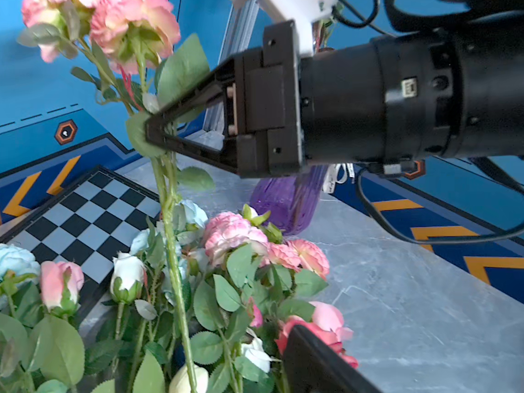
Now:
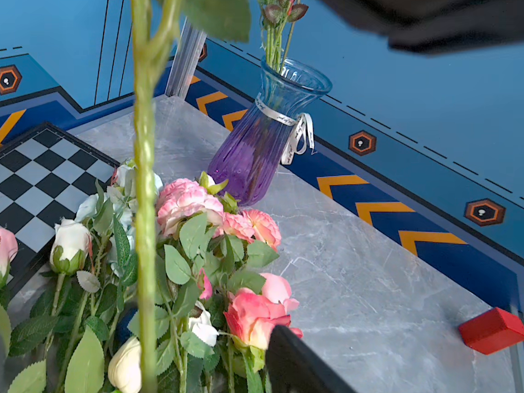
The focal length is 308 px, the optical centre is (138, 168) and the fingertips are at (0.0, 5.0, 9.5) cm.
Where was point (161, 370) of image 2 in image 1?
[218, 392]
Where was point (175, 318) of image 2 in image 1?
[228, 343]
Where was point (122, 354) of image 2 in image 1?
[180, 377]
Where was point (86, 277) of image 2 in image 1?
[143, 305]
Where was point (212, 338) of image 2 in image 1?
[265, 364]
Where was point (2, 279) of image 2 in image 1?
[74, 306]
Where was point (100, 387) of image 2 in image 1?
out of view
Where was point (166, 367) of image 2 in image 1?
[222, 389]
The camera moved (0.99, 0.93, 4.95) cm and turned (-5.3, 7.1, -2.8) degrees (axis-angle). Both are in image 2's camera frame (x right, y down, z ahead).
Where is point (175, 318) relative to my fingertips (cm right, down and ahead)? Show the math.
In image 1: (228, 343)
Lens distortion: small, but non-square pixels can throw off triangulation
Depth ≈ 29.9 cm
Right of the camera ≈ 3.6 cm
Down from the camera ≈ 13.7 cm
From the fingertips = (right, down, depth) - fingertips = (3.6, 13.7, 29.9) - (0.0, 5.0, 9.5) = (3.6, 8.7, 20.4) cm
If I closed now, would that point be between the fingertips? no
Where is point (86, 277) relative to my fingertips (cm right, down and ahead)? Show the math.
In image 1: (143, 305)
Lens distortion: small, but non-square pixels can throw off triangulation
Depth ≈ 34.1 cm
Right of the camera ≈ -5.7 cm
Down from the camera ≈ 11.3 cm
From the fingertips = (right, down, depth) - fingertips = (-5.7, 11.3, 34.1) - (0.0, 5.0, 9.5) = (-5.7, 6.3, 24.6) cm
If I closed now, would that point be between the fingertips? no
